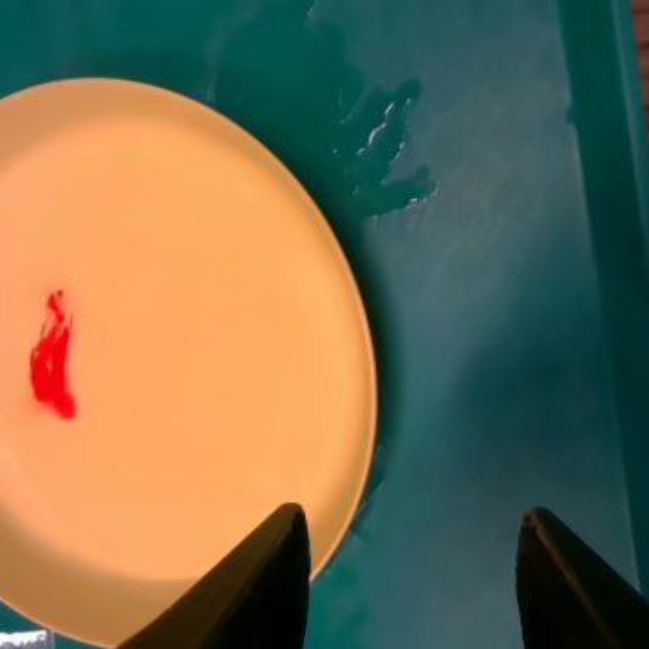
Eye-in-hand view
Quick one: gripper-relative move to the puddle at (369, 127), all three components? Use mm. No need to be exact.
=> 13 millimetres left, 51 millimetres up and 120 millimetres forward
